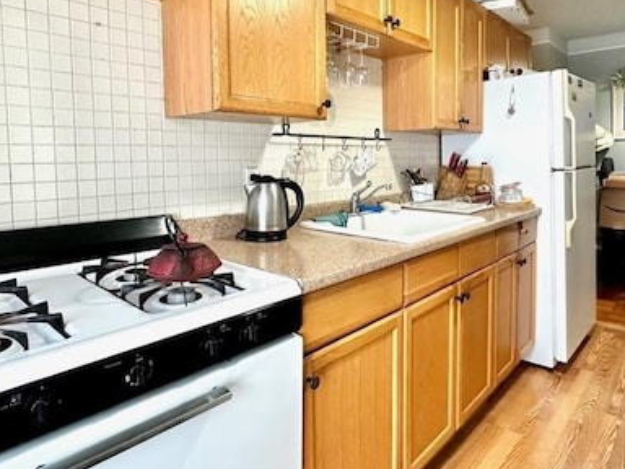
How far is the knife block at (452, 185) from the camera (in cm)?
254.5
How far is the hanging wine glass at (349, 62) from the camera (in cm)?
204.1
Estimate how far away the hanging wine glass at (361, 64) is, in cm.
207.6
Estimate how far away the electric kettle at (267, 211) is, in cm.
146.8
